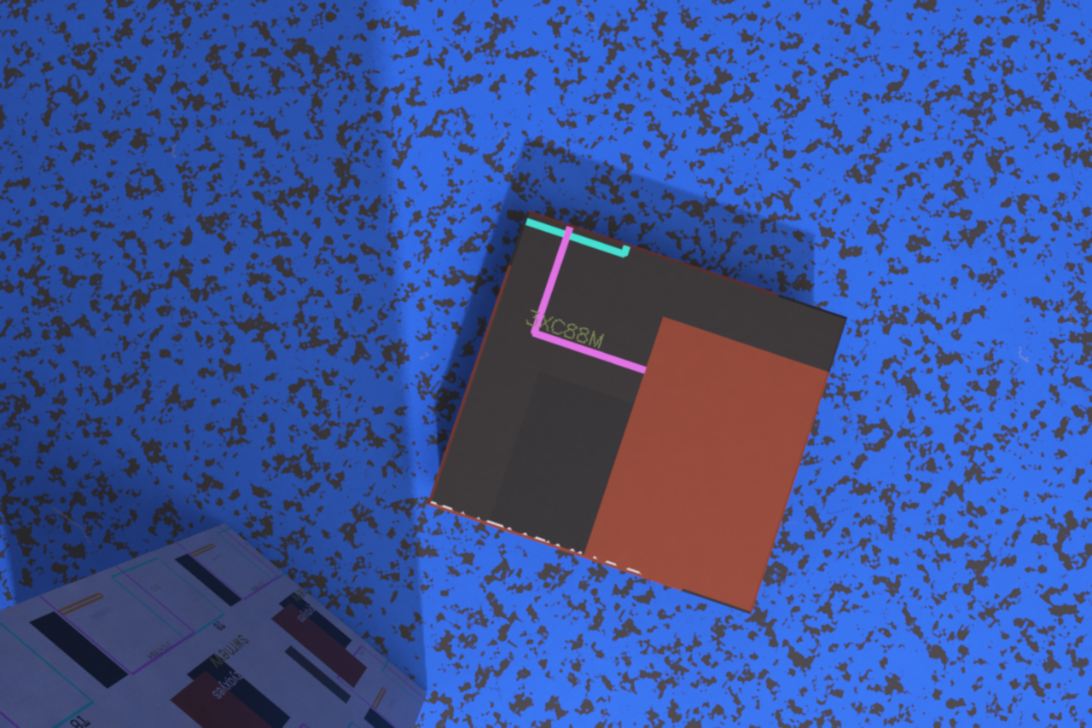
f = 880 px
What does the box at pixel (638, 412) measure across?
8.0 centimeters.

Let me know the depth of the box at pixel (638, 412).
20.6 centimeters.

